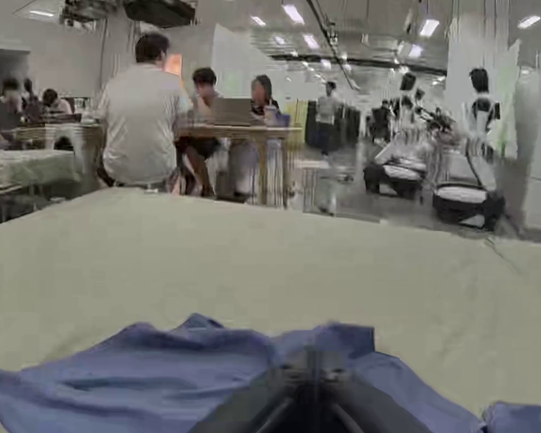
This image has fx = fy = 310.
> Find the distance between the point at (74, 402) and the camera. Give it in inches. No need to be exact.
Depth: 12 in.
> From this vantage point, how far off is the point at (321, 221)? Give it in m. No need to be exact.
Close to 1.06 m.
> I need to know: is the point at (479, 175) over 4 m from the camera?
No.
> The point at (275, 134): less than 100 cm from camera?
No.
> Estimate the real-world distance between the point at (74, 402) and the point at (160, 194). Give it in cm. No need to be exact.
They're about 107 cm apart.
